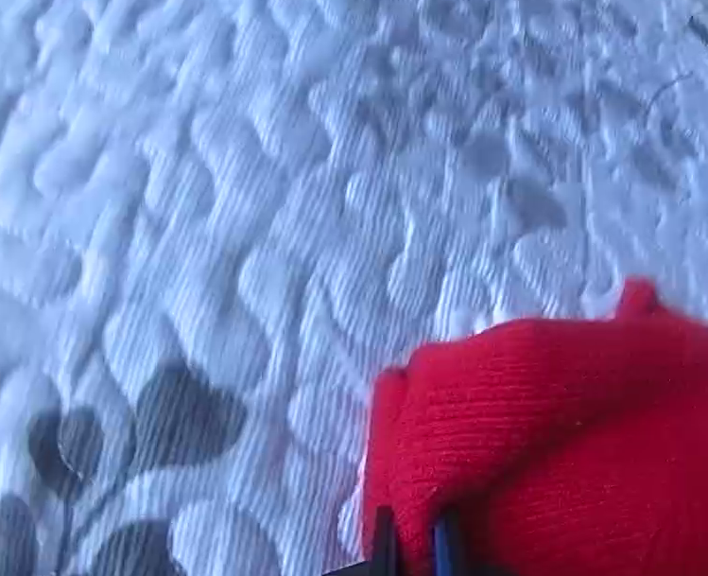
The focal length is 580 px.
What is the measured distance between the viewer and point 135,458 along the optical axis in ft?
0.388

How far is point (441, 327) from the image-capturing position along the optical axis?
15.6 cm

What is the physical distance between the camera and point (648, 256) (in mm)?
199

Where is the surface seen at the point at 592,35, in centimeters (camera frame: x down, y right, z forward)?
(-12.7, 11.1, 24.9)

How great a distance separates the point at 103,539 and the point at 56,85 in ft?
0.417

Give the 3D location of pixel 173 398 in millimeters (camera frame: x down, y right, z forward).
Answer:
(24, -42, 127)

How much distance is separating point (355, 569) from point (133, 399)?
0.215 feet

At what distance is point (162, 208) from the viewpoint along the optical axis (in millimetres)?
145

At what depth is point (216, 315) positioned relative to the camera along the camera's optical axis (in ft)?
0.453

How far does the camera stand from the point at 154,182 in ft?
0.485

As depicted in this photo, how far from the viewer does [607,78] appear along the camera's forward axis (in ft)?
0.782

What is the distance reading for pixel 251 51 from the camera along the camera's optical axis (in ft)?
0.577

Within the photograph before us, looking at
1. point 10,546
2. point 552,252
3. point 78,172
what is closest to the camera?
point 10,546

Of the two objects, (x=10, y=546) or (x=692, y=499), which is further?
(x=692, y=499)

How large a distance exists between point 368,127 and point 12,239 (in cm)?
10.8

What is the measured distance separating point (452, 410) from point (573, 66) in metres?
0.187

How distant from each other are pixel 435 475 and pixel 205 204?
90 mm

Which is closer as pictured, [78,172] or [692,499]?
[692,499]

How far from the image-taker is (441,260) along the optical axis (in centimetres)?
16.5

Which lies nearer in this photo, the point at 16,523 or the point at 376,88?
the point at 16,523

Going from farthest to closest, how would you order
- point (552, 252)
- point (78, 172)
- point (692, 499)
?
point (552, 252) > point (78, 172) > point (692, 499)

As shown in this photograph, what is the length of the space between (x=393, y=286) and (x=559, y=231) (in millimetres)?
68

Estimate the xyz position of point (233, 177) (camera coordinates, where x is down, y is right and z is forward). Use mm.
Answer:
(-31, -33, 155)
